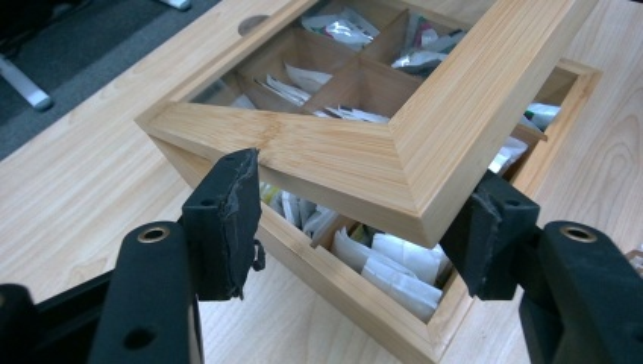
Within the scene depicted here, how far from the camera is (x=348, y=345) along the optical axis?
21.9 cm

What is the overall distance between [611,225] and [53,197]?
1.538 feet

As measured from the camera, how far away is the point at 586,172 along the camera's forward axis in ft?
0.882

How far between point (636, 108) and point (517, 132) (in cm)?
18.7

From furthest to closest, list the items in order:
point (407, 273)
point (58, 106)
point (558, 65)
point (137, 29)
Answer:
1. point (137, 29)
2. point (58, 106)
3. point (558, 65)
4. point (407, 273)

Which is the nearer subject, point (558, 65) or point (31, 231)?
point (558, 65)

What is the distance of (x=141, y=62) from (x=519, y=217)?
1.450ft

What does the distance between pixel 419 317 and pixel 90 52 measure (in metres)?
1.902

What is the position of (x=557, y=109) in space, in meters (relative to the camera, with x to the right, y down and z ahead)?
(0.147, -0.045, 0.204)

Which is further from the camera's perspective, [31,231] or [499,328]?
[31,231]

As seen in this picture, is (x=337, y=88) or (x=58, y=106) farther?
(x=58, y=106)

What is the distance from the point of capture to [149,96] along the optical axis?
0.363 metres

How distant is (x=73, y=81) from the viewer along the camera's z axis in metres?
1.432

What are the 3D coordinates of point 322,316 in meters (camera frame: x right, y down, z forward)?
(0.001, 0.094, 0.229)

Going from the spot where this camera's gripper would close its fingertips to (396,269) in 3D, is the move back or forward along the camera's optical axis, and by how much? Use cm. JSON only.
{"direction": "forward", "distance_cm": 5.9}

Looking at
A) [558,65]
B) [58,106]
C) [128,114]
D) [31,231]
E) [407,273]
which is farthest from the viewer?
[58,106]

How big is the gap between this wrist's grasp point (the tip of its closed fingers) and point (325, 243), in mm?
79

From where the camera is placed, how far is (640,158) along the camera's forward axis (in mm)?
271

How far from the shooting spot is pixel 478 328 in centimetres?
21.7

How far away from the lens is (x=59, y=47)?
5.138ft

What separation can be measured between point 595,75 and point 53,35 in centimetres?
216.5

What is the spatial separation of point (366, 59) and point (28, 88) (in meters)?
1.720

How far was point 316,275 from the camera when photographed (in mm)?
185

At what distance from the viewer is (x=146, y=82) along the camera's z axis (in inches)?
14.73

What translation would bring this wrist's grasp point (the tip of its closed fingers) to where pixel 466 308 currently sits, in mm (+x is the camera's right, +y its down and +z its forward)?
(59, 58, 45)

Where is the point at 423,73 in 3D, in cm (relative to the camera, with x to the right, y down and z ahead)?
(7.6, -8.1, 24.5)

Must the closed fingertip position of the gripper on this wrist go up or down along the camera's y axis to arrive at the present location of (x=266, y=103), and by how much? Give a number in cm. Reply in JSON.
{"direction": "up", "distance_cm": 6.2}
